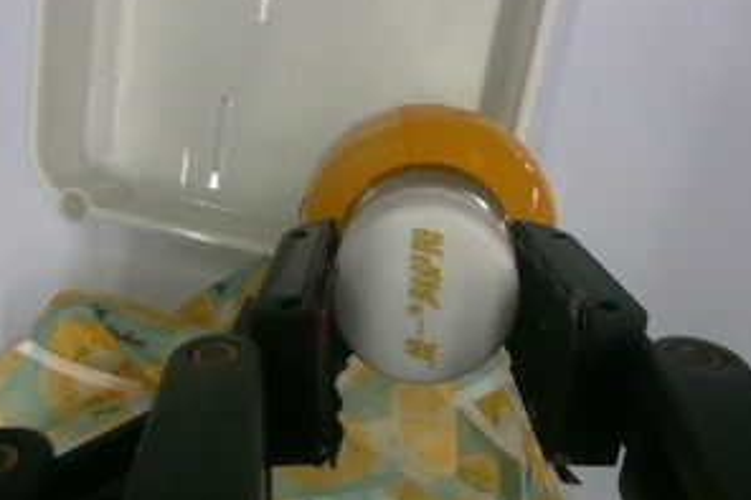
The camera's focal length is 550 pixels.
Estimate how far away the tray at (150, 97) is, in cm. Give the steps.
Actual size ≈ 19.4 cm
Edge pixels: (34, 98), (480, 98)
Size in pixels = 480 - 34 = 446 px
Distance = focal length * actual size / size in pixels = 550 * 19.4 / 446 = 23.9 cm
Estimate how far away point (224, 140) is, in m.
0.263
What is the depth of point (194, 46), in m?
0.255
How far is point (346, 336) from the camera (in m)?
0.096
